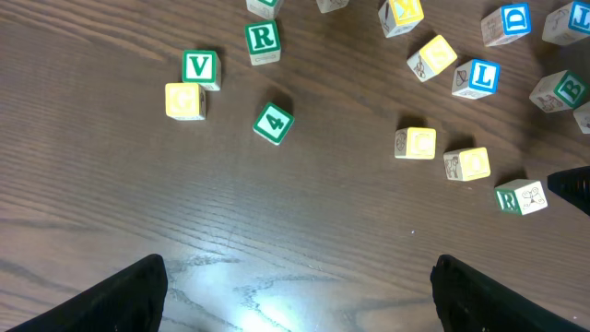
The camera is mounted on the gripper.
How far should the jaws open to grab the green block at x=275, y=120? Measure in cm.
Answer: 2.9 cm
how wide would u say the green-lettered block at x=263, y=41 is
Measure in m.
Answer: 0.029 m
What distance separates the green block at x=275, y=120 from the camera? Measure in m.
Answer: 0.282 m
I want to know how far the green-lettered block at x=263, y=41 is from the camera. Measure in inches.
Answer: 11.0 in
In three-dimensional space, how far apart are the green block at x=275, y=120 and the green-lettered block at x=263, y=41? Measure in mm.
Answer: 75 mm
